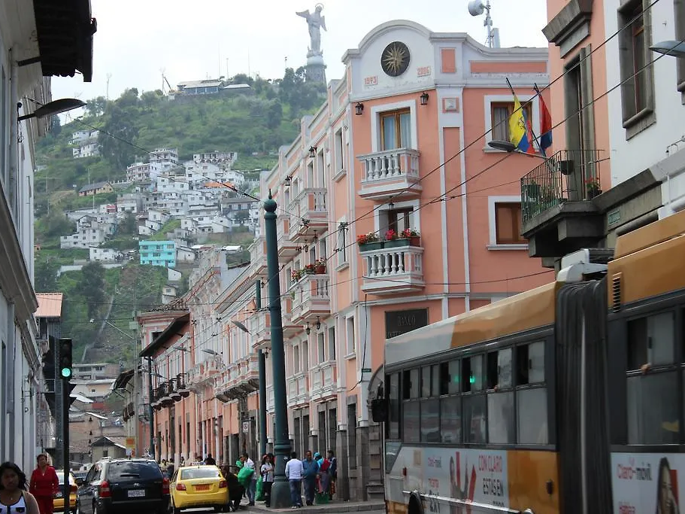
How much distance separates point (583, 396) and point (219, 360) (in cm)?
6018

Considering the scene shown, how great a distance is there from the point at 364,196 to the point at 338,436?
8344 millimetres

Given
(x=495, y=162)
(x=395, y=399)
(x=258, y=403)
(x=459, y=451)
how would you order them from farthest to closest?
(x=258, y=403)
(x=495, y=162)
(x=395, y=399)
(x=459, y=451)

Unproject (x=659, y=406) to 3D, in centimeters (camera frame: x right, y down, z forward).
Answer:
(240, 113, 1018)

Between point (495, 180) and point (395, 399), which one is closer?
point (395, 399)

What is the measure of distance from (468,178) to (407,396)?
22.7 meters

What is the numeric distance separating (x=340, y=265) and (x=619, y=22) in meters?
23.1

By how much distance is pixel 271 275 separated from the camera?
118 ft

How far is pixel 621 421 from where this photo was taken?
10.9 m

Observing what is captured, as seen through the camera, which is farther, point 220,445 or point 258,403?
point 220,445

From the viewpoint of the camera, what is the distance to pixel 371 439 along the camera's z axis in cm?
4112

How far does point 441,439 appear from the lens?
16718 mm

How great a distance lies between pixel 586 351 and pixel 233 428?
59.2m

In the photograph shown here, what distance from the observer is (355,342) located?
4272 cm

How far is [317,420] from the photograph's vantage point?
158 feet

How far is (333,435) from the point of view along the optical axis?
4609 centimetres

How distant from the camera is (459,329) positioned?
15866 millimetres

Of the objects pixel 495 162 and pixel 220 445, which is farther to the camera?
pixel 220 445

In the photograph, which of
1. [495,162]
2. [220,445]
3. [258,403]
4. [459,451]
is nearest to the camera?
[459,451]

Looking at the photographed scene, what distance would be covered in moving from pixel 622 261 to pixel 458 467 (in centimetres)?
554

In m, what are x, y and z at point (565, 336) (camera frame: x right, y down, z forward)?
(2.05, 0.72, 12.34)

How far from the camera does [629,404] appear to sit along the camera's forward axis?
1075 centimetres

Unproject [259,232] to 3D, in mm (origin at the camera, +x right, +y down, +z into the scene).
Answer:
(-3726, -1074, 60034)
